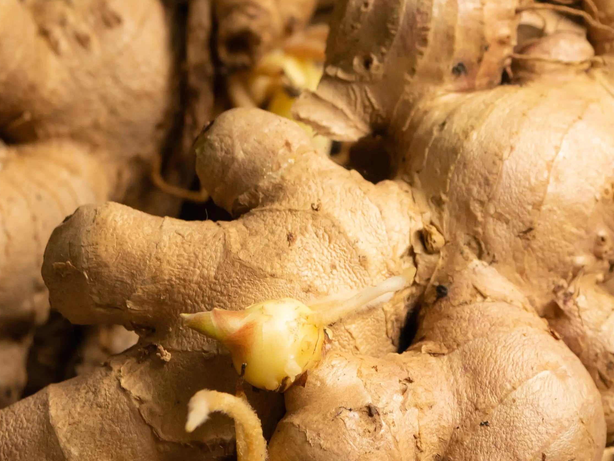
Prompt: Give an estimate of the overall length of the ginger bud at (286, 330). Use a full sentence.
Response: End to end, the ginger bud at (286, 330) spans about 36 mm.

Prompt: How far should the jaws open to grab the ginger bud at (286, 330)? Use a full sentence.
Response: The ginger bud at (286, 330) measures 15 mm across.

